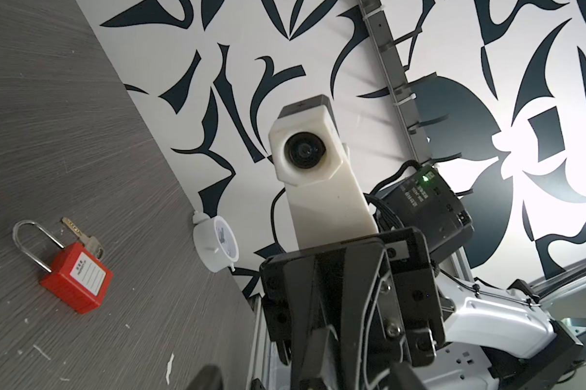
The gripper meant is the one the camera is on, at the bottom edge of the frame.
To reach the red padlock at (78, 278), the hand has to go left.
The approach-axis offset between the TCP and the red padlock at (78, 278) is 6 inches.
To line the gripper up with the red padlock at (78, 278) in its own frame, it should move 7 inches to the left and 4 inches down.
